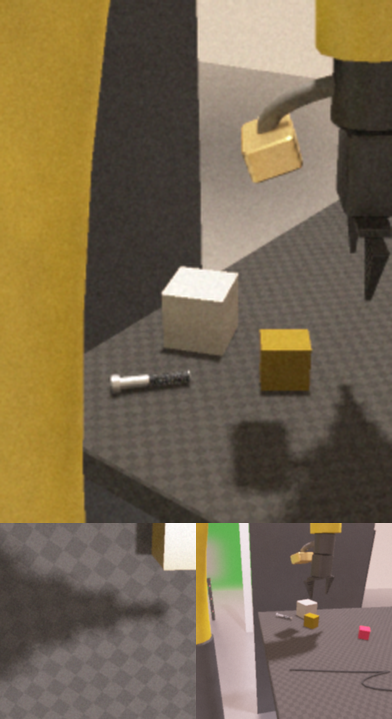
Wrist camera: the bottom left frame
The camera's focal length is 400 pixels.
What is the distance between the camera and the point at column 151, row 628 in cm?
22.2
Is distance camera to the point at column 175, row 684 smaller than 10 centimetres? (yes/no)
no
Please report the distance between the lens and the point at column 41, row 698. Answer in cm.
23.5
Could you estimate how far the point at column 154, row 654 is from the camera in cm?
22.6
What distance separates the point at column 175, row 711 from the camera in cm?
23.8
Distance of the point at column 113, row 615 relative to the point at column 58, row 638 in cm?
3.3
